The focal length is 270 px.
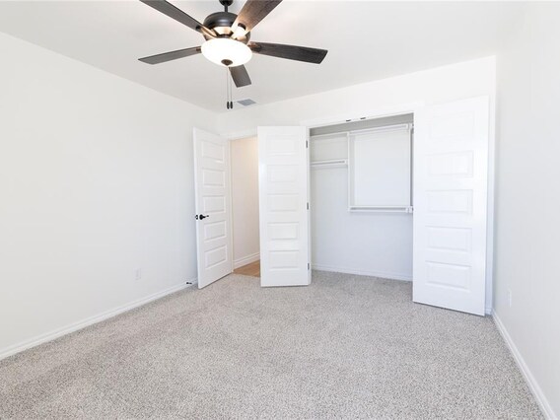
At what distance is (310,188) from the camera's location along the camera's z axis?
414cm

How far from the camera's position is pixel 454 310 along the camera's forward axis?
2816 mm

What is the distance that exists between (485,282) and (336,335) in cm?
162

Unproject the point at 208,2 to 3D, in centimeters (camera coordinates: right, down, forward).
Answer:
(-48, -138, 182)

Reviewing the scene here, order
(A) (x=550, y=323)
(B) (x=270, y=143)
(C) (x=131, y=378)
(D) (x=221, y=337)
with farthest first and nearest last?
1. (B) (x=270, y=143)
2. (D) (x=221, y=337)
3. (C) (x=131, y=378)
4. (A) (x=550, y=323)

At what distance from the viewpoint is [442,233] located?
9.30ft

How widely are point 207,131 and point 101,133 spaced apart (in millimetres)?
1521

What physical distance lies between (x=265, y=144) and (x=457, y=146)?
2.13 meters

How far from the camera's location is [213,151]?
152 inches

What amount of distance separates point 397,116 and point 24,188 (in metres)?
4.13

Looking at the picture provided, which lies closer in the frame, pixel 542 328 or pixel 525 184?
pixel 542 328

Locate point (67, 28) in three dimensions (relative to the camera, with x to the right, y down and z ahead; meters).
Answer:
(-1.63, -1.39, 2.07)

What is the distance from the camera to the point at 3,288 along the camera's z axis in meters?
2.11

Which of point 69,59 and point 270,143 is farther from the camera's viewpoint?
point 270,143

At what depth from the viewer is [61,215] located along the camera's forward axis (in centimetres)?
244

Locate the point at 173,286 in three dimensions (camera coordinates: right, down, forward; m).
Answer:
(-1.39, 0.99, 3.53)

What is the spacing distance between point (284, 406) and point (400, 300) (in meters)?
2.05

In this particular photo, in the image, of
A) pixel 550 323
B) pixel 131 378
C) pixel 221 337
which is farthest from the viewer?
pixel 221 337

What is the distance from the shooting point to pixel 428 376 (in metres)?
1.83

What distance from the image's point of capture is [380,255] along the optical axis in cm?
399

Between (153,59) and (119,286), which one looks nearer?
(153,59)

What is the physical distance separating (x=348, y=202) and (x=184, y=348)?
9.46 feet

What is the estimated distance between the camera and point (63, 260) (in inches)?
97.0
